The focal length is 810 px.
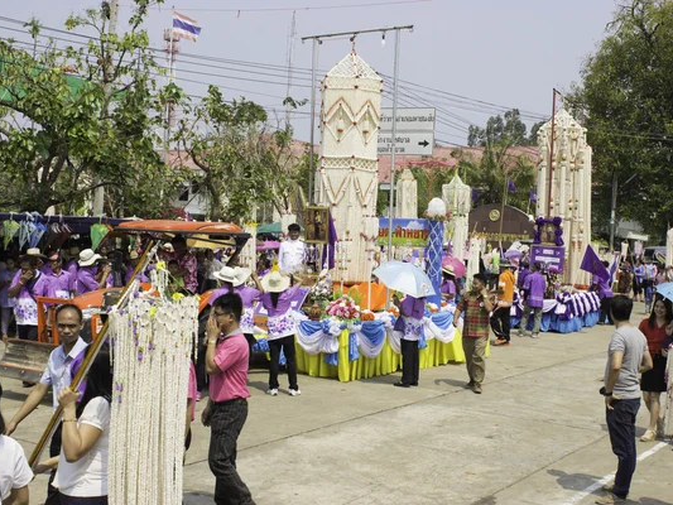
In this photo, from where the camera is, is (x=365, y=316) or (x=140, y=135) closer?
(x=365, y=316)

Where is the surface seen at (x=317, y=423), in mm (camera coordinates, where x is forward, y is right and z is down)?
(9167, -215, 1947)

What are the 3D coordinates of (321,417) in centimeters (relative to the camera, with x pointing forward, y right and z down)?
(949, -18, 194)

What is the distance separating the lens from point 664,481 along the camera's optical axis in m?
7.41

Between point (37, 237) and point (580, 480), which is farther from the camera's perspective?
point (37, 237)

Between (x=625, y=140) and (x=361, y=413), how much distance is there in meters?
32.2

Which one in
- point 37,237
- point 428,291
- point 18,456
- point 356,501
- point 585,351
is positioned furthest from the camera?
point 585,351

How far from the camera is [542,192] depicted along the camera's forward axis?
24.4 m

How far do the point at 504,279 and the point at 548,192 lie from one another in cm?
801

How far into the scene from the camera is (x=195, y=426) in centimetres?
877

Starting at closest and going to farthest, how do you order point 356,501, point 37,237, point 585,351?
point 356,501, point 37,237, point 585,351

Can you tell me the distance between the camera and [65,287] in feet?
40.1

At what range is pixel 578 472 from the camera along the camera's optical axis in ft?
25.2

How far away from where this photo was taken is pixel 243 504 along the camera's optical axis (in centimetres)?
570

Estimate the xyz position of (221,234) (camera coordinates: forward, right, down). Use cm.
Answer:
(1031, -147, -23)

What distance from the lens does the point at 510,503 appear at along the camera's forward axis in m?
6.73

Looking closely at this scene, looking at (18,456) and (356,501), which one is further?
(356,501)

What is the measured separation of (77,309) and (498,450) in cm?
493

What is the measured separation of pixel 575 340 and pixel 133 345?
15.9 metres

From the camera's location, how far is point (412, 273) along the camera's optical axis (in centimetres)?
1091

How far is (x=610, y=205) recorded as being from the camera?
4103cm

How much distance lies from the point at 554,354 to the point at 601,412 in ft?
17.8

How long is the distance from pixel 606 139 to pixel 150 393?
37.0 meters
